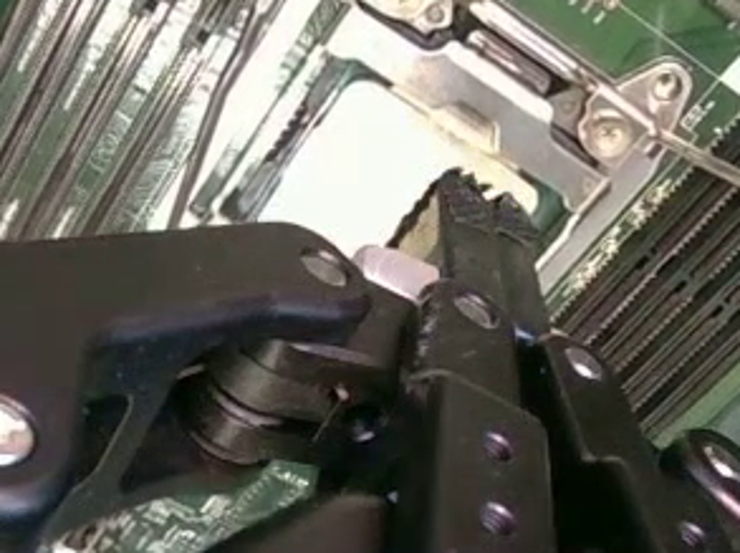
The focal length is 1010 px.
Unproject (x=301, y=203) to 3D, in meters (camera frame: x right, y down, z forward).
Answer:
(-0.013, -0.014, 0.191)

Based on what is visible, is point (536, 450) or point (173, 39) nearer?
point (536, 450)

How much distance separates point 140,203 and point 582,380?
108 millimetres

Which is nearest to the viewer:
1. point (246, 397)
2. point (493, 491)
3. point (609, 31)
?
point (493, 491)

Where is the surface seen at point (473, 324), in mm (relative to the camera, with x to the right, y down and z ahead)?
(13, 6, 124)

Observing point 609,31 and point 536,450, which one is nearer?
point 536,450

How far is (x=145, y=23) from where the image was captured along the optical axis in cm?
18.0

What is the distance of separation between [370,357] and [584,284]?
0.104 meters

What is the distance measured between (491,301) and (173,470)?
5.0 cm

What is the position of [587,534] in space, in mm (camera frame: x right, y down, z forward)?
(22, 26, 98)

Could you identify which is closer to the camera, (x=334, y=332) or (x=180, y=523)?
(x=334, y=332)

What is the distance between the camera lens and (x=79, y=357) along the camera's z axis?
0.081 meters

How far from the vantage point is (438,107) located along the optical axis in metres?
0.181

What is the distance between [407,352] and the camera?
0.115m

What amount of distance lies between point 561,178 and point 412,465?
0.109 metres

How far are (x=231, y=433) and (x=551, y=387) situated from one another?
0.128 feet

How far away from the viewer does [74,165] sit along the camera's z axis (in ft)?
0.639

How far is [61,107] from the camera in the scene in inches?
7.41

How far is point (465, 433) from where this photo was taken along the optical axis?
9.2cm

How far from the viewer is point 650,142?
18.7 centimetres

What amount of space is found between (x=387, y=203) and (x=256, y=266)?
8.5 centimetres

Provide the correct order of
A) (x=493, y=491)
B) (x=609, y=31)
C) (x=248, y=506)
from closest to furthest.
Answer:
(x=493, y=491) → (x=609, y=31) → (x=248, y=506)

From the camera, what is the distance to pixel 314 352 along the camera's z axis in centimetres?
10.7
